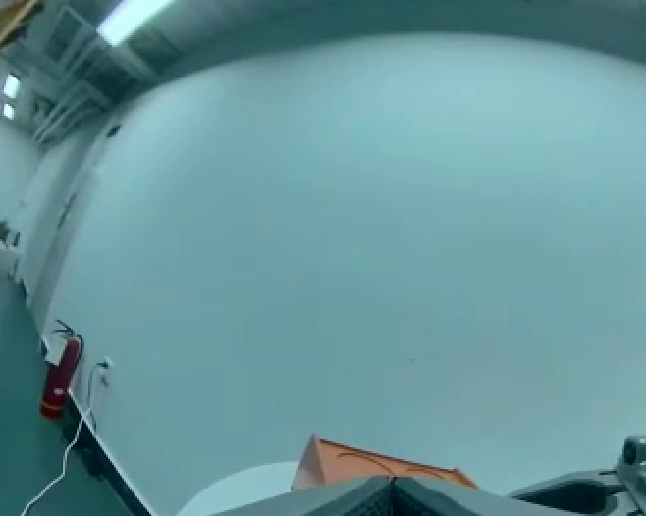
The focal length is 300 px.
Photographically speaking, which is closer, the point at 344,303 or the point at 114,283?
the point at 344,303

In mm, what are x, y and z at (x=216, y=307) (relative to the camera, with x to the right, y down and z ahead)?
(-343, 147, 950)

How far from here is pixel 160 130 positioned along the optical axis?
1865 millimetres

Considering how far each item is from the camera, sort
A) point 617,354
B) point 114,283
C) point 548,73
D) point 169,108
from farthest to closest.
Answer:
point 169,108 > point 114,283 > point 548,73 > point 617,354

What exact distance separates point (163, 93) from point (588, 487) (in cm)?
294.4

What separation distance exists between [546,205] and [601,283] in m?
0.231

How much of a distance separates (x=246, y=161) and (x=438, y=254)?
0.856 m

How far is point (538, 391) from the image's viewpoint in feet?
1.467

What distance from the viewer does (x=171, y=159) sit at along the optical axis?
156.3cm

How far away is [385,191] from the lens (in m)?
0.826

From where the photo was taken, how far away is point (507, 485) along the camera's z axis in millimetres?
393

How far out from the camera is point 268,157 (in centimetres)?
114.1

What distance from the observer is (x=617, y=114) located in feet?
1.982

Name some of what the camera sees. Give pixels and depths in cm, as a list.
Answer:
- orange box [374,465]: 30.8 cm

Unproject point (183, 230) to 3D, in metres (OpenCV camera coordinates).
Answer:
(-0.563, -0.124, 1.218)

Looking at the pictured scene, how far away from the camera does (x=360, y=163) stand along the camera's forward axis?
0.915m

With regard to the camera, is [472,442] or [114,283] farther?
[114,283]

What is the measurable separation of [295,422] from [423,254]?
0.526m
